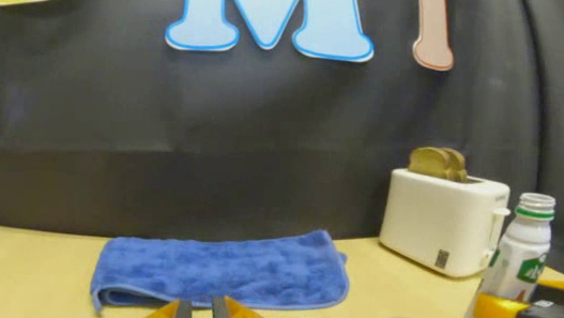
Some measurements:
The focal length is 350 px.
[INFO] the point at x=326, y=207 or the point at x=75, y=248 in front: point at x=75, y=248
[INFO] the point at x=336, y=312 → the point at x=56, y=69 length (centimeters): 63.9
[INFO] measured distance the point at x=339, y=62 to the point at x=326, y=207 (centimeters): 32.9
[INFO] the point at x=336, y=312 camera distance (centimeters): 42.8
